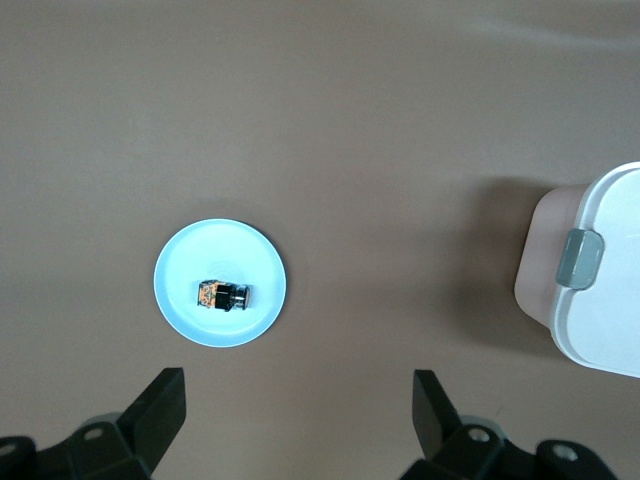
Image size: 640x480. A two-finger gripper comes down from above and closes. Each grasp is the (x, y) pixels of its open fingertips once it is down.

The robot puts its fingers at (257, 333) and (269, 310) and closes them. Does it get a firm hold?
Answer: No

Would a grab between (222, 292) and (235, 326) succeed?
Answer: No

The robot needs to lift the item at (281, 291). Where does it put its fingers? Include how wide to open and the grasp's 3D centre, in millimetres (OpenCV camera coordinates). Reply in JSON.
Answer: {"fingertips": [[254, 313], [272, 330]], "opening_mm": 38, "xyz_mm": [-88, 114, 570]}

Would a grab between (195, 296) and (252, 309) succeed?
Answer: Yes

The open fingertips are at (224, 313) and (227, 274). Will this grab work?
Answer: Yes

